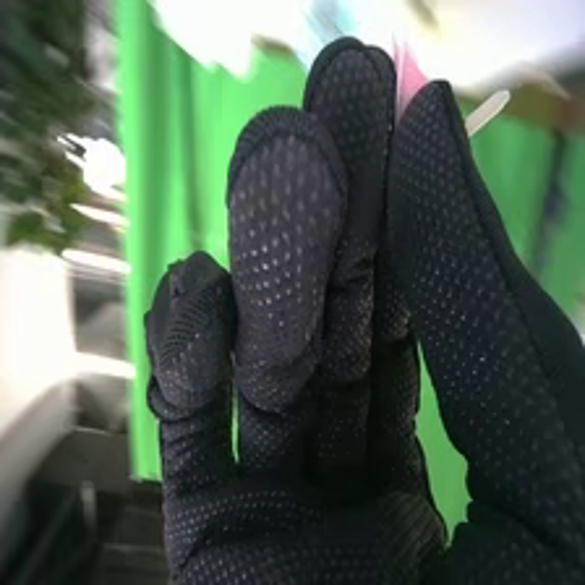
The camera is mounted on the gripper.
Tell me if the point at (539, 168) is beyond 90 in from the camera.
nope
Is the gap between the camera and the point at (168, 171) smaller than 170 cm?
yep
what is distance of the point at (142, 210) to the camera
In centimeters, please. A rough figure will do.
about 117 cm
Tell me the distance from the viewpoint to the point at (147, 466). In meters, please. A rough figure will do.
about 1.32 m
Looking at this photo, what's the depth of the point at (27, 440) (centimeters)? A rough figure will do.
about 249 cm
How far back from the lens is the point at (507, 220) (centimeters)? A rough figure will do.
about 121 cm
